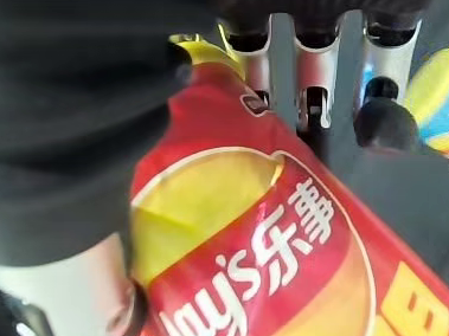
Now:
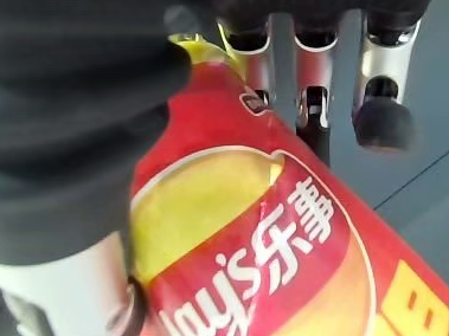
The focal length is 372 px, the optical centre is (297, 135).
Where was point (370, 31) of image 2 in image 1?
on the gripper
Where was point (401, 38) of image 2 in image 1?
on the gripper
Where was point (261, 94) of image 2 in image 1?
on the gripper
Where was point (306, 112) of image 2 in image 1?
on the gripper
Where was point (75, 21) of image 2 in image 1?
on the gripper
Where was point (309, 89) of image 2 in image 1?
on the gripper
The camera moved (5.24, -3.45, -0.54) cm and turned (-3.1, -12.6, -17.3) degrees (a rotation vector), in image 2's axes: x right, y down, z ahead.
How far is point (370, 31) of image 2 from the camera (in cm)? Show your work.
Match in image 1: it moves with the camera, so can't triangulate
Depth by eye ≈ 12.1 cm
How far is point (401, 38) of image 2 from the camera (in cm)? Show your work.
Match in image 1: it moves with the camera, so can't triangulate
Depth by eye ≈ 12.4 cm
